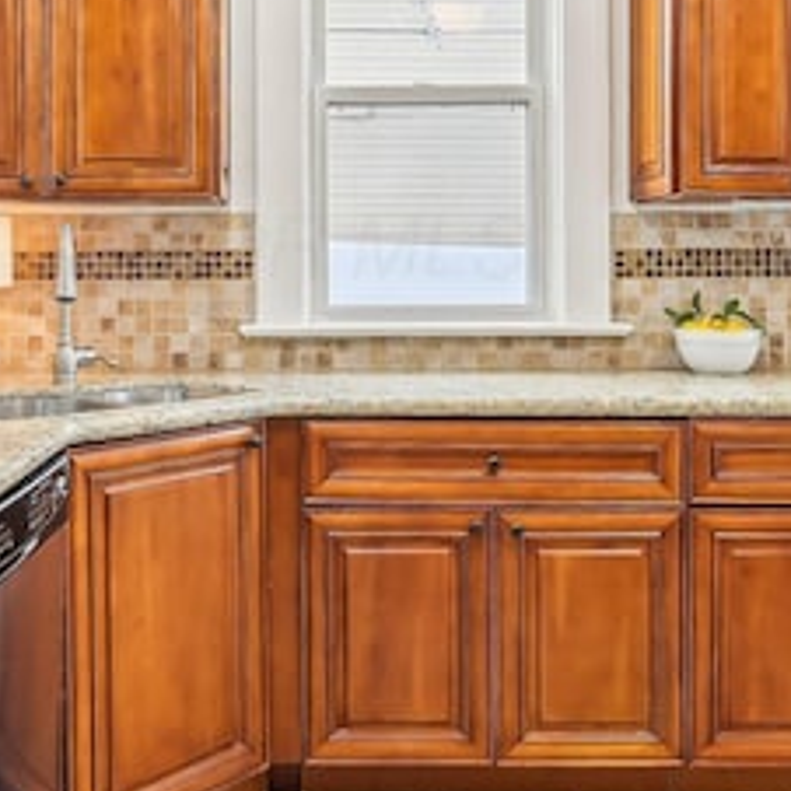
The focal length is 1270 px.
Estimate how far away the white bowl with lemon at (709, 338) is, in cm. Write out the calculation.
Edge pixels: (670, 333), (765, 333)
Real span ≈ 23.8 cm
Span in the image = 765 − 670 = 95 px
Distance from the camera = focal length × real span / span in the image = 1270 × 23.8 / 95 = 318.2 cm
